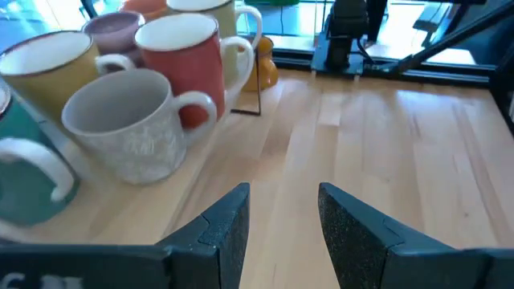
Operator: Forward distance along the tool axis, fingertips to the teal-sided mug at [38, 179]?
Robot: 0.118 meters
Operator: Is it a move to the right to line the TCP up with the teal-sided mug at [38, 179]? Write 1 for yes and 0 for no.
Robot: 0
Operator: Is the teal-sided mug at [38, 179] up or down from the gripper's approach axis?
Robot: down
